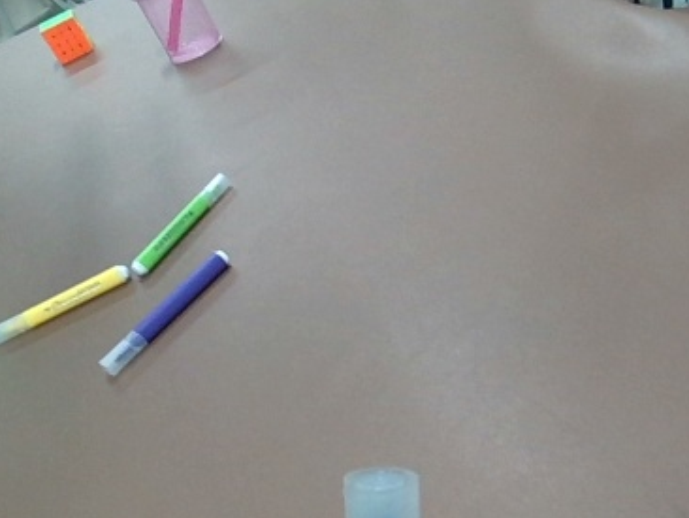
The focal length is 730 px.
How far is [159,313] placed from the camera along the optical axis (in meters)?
0.591

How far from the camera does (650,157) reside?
20.43 inches

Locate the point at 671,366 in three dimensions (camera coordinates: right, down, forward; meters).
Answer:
(0.176, 0.057, 0.372)

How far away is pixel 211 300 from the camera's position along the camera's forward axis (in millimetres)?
597

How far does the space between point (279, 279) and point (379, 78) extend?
31.9 cm

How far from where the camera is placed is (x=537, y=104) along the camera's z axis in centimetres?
63.8

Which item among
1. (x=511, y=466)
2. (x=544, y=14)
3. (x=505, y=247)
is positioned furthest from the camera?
(x=544, y=14)

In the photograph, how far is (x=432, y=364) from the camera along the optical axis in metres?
0.445

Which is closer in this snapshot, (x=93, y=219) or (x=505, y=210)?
(x=505, y=210)

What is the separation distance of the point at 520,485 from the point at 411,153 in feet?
1.202

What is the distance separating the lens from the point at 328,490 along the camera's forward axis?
15.80 inches

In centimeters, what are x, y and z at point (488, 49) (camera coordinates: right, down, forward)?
(14.9, -21.4, 75.9)

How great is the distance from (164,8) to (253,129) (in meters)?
0.324

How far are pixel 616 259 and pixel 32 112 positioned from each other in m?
1.007

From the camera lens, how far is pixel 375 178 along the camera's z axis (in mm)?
646

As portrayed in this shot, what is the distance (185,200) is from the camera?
75.5cm

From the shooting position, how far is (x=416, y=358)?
455 millimetres

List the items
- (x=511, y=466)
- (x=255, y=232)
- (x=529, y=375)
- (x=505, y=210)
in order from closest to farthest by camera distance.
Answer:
(x=511, y=466), (x=529, y=375), (x=505, y=210), (x=255, y=232)

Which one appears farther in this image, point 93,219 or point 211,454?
point 93,219

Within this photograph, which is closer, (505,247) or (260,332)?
(505,247)

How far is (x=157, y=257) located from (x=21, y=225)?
27.6 centimetres

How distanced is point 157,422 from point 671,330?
33.9 centimetres

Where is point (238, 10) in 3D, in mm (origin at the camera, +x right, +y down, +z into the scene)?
(-162, -386, 1211)
